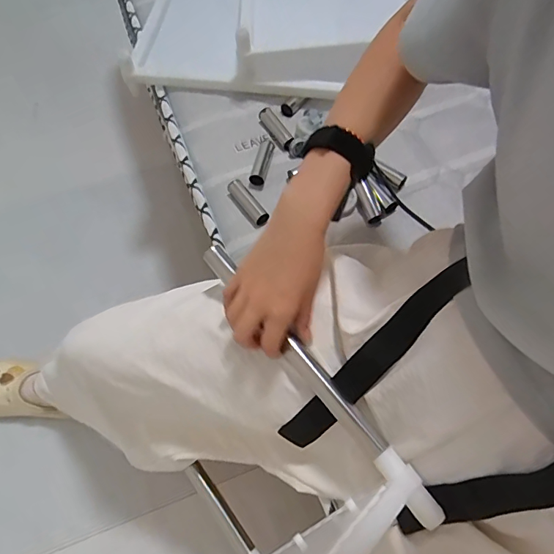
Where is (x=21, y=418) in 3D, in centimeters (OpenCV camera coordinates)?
(-49.3, 27.4, 87.1)

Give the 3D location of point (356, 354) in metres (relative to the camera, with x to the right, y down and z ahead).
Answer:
(0.074, 0.072, 0.419)

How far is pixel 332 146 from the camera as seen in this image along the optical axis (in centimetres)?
38.7

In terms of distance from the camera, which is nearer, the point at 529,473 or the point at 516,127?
the point at 516,127

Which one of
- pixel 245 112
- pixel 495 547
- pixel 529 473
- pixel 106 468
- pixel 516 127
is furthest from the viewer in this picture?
pixel 106 468

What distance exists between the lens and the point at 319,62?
2.267ft

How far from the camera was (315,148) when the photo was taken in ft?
1.30

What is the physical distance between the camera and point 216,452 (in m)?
0.53

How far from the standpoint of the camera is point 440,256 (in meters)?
0.40

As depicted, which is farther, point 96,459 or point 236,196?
point 96,459

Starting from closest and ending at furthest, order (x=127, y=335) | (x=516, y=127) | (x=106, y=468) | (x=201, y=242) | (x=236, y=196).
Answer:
(x=516, y=127)
(x=127, y=335)
(x=236, y=196)
(x=106, y=468)
(x=201, y=242)

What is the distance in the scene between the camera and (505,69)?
0.904 ft

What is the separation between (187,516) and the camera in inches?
33.86

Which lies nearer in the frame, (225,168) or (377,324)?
(377,324)

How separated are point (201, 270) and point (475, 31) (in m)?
0.88

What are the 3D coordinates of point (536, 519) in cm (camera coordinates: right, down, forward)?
(18.3, 17.1, 31.7)

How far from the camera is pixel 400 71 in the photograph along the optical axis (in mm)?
384

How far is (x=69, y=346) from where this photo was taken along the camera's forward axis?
0.53 m

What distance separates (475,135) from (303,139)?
10.03 inches

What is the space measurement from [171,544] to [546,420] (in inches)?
30.49

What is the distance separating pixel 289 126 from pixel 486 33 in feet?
1.59

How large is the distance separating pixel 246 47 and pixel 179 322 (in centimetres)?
44.4

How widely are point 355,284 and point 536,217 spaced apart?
0.19 meters
